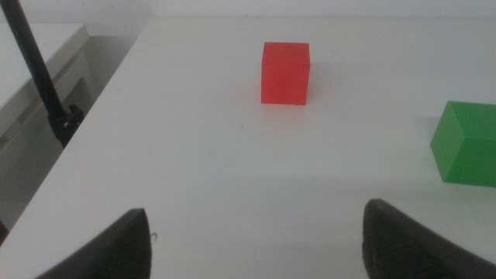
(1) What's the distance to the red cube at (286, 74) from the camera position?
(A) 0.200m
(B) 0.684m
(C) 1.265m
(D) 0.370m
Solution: D
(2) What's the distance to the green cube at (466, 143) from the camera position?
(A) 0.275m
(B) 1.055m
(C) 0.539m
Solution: A
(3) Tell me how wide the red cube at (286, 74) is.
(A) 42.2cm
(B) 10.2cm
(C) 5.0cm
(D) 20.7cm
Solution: C
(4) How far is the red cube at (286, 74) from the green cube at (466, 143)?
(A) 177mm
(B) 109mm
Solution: A
